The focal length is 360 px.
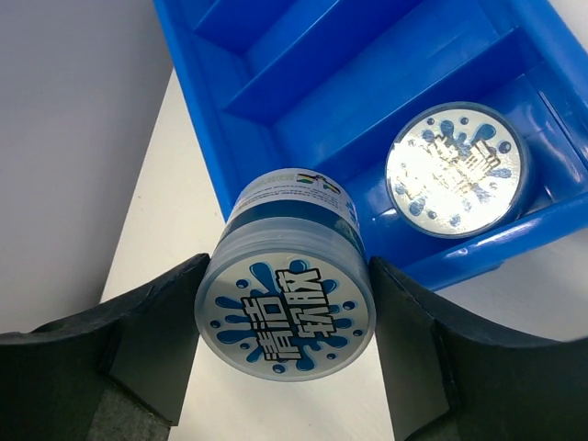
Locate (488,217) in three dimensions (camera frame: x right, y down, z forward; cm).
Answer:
(8.1, 0.0, 15.6)

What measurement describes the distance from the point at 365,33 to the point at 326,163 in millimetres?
103

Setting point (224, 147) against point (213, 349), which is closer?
point (213, 349)

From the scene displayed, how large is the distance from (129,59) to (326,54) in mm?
282

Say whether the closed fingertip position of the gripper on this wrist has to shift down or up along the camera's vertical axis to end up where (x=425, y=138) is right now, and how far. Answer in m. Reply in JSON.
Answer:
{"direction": "up", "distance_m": 0.057}

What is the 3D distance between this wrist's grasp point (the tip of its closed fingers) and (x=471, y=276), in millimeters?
80

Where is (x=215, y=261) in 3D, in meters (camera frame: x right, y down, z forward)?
(-0.028, 0.014, 0.115)

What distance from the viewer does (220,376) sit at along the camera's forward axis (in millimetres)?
364

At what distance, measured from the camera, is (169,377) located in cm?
10.7

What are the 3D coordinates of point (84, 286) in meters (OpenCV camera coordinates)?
(-0.324, 0.102, 0.531)

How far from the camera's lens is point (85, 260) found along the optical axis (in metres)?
0.509

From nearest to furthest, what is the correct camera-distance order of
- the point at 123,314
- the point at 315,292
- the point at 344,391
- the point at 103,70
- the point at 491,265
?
the point at 123,314 < the point at 315,292 < the point at 491,265 < the point at 344,391 < the point at 103,70

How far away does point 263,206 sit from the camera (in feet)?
0.423

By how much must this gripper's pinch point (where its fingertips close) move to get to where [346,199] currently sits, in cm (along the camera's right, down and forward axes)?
(2.4, -2.7, 0.1)

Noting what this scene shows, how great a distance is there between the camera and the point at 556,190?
19.9 cm

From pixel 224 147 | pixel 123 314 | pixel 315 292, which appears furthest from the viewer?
pixel 224 147

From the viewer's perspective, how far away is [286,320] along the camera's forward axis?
0.118 metres

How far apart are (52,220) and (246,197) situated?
0.424m

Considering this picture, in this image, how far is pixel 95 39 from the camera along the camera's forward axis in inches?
15.31

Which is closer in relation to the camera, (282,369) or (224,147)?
(282,369)

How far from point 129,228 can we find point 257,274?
41.8 centimetres

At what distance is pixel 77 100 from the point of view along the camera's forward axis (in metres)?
0.405

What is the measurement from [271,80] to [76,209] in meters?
0.346

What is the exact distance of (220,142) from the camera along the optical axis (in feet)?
0.846

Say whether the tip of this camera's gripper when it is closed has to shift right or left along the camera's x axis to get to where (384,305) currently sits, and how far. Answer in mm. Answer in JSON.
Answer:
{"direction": "right", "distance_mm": 33}

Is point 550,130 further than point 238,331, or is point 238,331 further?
point 550,130
